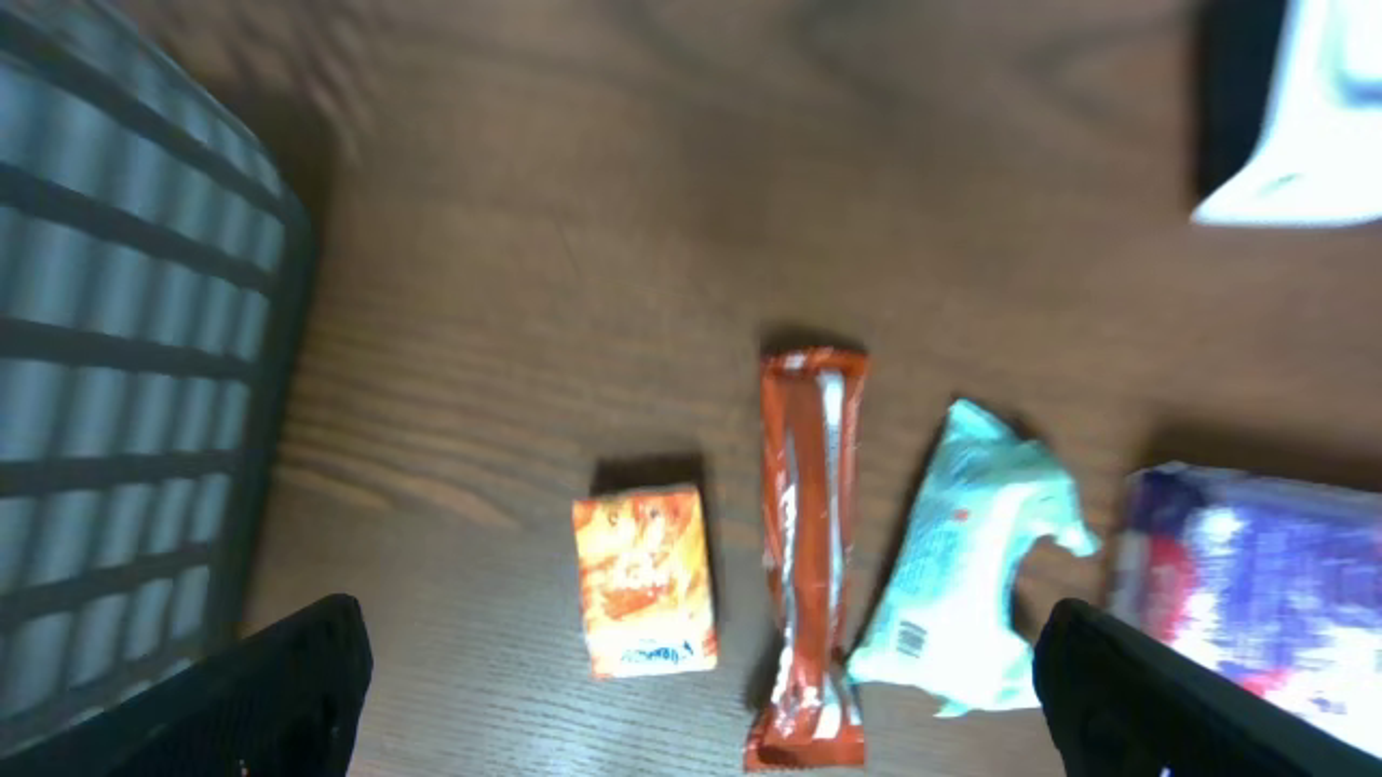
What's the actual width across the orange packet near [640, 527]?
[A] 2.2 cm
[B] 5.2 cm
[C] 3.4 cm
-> B
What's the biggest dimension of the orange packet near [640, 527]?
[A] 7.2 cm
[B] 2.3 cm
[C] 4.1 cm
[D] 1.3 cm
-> A
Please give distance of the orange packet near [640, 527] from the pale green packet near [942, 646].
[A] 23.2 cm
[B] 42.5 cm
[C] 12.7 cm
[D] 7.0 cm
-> C
